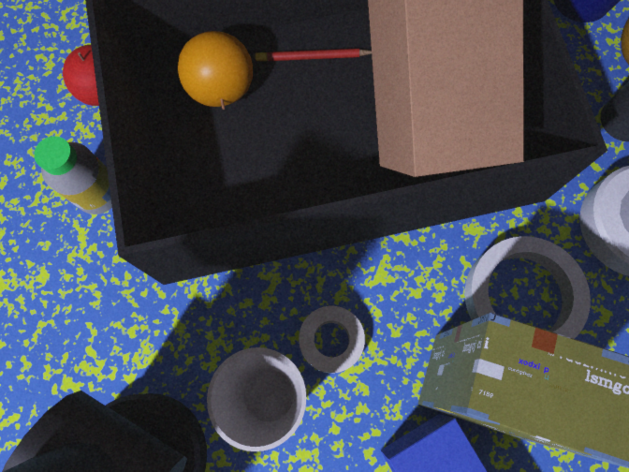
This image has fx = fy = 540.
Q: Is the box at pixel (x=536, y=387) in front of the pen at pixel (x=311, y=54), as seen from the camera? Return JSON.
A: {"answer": true}
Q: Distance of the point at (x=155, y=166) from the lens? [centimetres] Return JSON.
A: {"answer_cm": 54.1}
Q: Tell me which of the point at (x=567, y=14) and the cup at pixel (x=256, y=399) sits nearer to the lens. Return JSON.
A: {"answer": "cup at pixel (x=256, y=399)"}
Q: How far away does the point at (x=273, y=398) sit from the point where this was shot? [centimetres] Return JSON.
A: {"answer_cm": 48.0}
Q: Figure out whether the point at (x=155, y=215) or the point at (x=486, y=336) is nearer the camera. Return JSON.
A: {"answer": "point at (x=486, y=336)"}
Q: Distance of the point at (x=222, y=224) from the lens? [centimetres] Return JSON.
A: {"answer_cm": 52.4}
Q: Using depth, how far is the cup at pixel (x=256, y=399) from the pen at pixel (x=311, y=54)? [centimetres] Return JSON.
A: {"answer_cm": 35.0}
